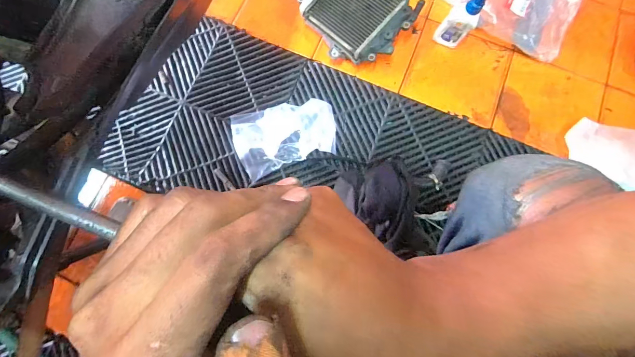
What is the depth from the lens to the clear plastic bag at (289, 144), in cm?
61.5
